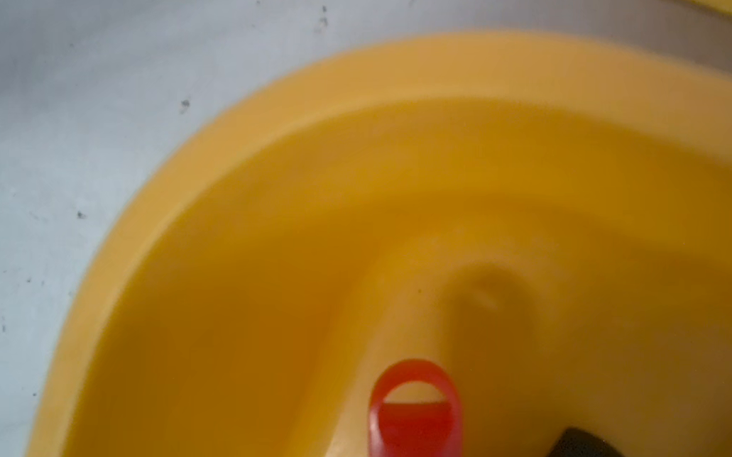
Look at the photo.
### Ranking point [611, 415] and point [24, 330] by distance from the camera, which comes out farther?
Of point [611, 415] and point [24, 330], the one sitting further away is point [24, 330].

### How far off is point [158, 3] from whoever took this picture?
Point [158, 3] sits 0.143 m from the camera.

### Judging by depth only, is point [421, 13] nearer to the viewer than point [68, 247]? True or false?
True

### Where along the depth axis is point [628, 304], counting from the camera?
By my estimate, point [628, 304] is 0.092 m from the camera.

